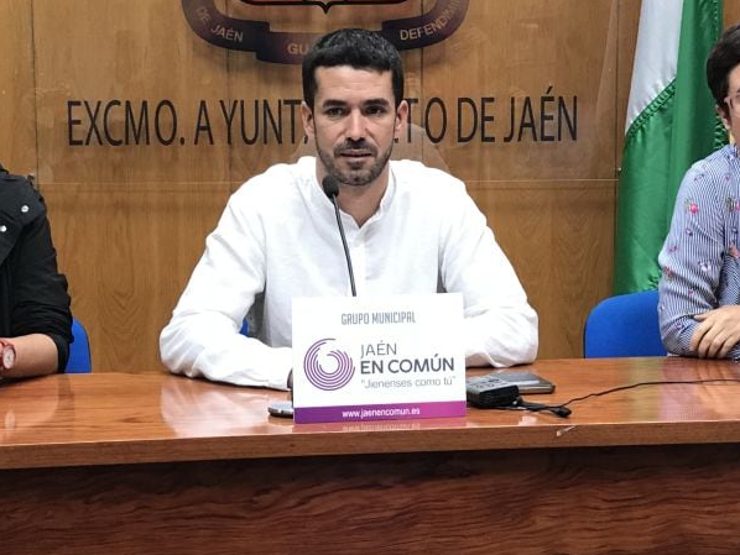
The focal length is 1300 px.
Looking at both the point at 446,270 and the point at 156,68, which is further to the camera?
the point at 156,68

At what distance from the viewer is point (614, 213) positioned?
12.2 ft

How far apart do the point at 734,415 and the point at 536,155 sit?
1.95 meters

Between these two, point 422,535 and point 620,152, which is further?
point 620,152

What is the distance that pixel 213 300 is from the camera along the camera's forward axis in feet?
7.74

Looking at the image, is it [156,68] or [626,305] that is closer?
[626,305]

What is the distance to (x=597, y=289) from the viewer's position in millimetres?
3751

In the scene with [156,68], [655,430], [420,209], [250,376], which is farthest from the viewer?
[156,68]

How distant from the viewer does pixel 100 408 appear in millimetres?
1932

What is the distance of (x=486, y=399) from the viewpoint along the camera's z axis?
6.22 feet

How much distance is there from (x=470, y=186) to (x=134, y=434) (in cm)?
210

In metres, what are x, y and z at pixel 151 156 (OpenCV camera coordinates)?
(-0.61, -0.34, 3.64)

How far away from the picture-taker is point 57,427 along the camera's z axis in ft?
5.90

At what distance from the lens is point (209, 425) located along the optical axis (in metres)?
1.78

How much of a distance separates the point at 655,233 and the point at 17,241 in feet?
5.84

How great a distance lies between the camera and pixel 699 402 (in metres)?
1.91

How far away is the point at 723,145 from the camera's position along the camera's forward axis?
3.43 m

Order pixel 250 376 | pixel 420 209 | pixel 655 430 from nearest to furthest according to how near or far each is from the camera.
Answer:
pixel 655 430
pixel 250 376
pixel 420 209

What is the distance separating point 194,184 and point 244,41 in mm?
425

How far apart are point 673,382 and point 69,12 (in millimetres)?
2171

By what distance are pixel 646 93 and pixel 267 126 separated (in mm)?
1044

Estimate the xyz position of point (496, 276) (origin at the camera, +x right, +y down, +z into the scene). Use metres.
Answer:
(0.24, 0.00, 2.48)

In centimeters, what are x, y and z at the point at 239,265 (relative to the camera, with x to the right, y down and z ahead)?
(-25, -2, 244)
